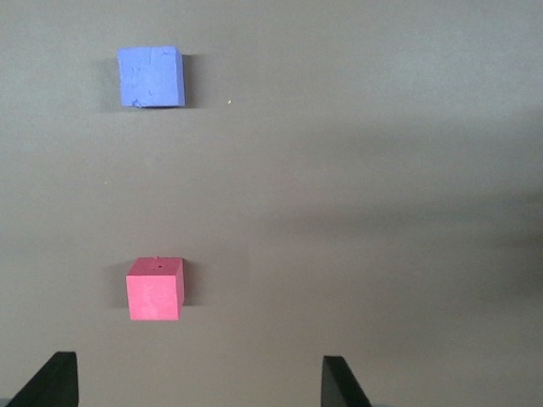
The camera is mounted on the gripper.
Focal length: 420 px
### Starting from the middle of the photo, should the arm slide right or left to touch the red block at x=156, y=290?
Left

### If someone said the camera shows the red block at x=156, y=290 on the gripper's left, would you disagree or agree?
Agree

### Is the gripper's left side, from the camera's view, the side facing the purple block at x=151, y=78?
Yes

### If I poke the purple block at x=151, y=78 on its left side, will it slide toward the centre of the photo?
Yes

